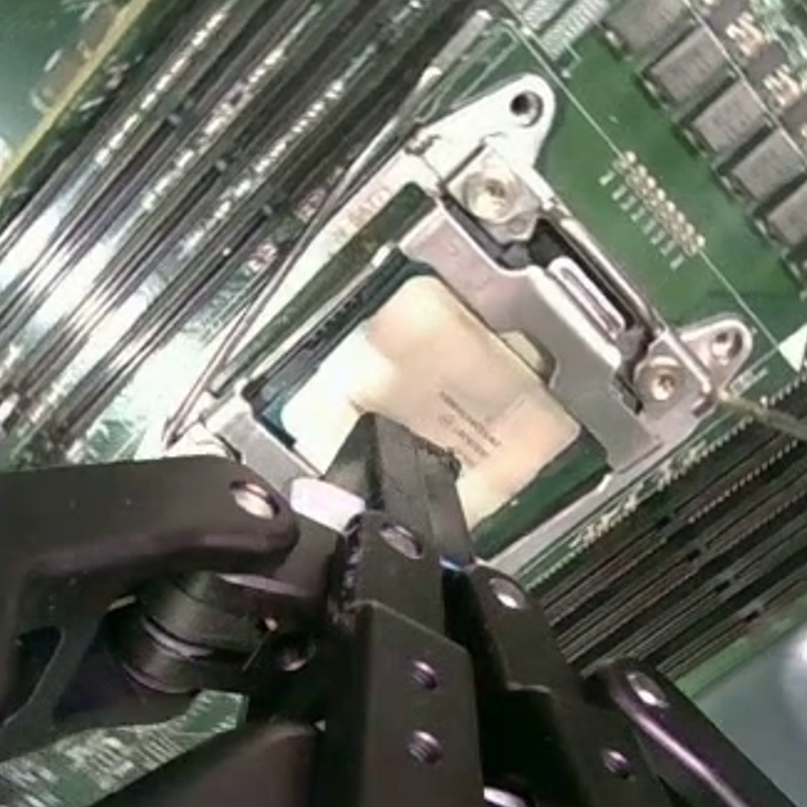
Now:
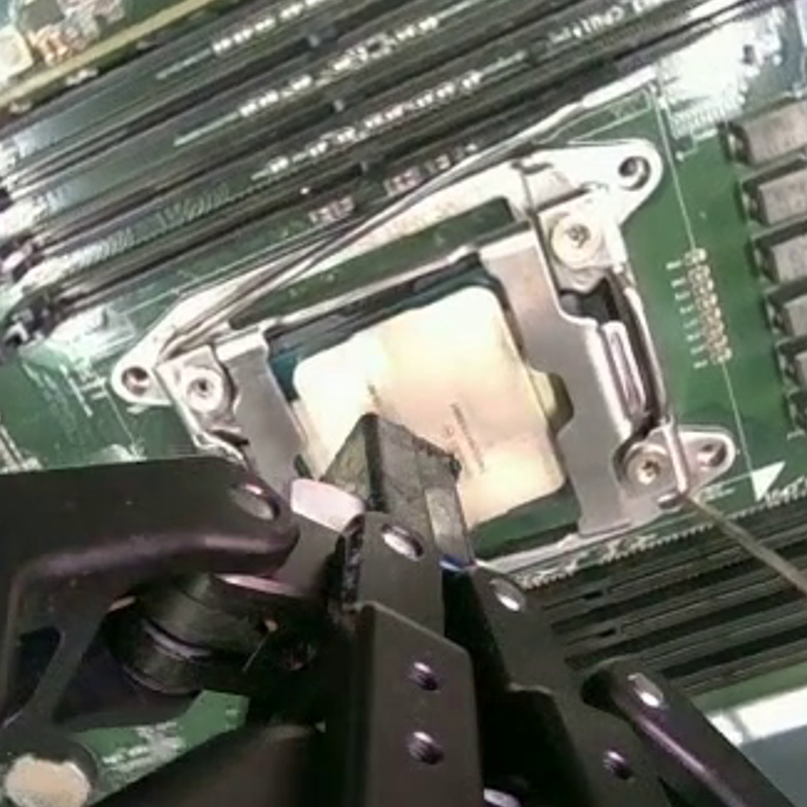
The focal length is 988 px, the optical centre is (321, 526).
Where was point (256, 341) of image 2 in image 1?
[239, 403]
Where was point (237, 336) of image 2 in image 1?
[220, 404]
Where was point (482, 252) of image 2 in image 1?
[402, 244]
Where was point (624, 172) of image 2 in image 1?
[517, 111]
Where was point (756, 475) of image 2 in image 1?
[784, 347]
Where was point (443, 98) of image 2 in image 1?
[315, 117]
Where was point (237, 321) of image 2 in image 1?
[216, 390]
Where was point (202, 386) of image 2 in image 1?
hidden
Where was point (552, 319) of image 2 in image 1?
[494, 280]
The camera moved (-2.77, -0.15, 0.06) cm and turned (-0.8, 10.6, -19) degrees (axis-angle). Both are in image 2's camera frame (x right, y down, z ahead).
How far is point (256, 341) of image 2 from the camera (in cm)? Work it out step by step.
In image 1: (239, 403)
Lens distortion: small
Without the rotation = (239, 403) rotated by (0.8, -10.6, 19) degrees = (102, 334)
Disparity in x = 102 − 256 = -154 px
Pixels from centre = 102 − 321 = -219 px
Depth = (focal length × move right − pixels from centre × move ahead) / disparity = (988 × (-2.77) − (-219) × 0.06) / (-154) = (-2736.76 − (-13.14)) / (-154) = -2723.62 / (-154) = 17.7 cm
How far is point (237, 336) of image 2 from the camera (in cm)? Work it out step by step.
In image 1: (220, 404)
Lens distortion: small
Without the rotation = (220, 404) rotated by (0.8, -10.6, 19) degrees = (83, 328)
Disparity in x = 83 − 237 = -154 px
Pixels from centre = 83 − 321 = -238 px
Depth = (focal length × move right − pixels from centre × move ahead) / disparity = (988 × (-2.77) − (-238) × 0.06) / (-154) = (-2736.76 − (-14.28)) / (-154) = -2722.48 / (-154) = 17.7 cm
